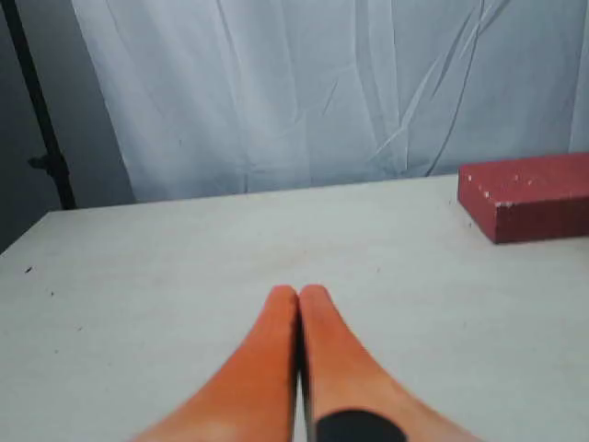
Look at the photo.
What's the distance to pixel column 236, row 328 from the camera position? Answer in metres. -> Roughly 0.426 m.
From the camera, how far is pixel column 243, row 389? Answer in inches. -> Roughly 2.8 in.
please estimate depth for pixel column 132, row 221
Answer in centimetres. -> Roughly 65.8 cm.
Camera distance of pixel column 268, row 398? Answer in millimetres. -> Roughly 69 mm.
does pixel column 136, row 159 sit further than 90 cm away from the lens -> No.
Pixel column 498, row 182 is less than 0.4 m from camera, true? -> No.
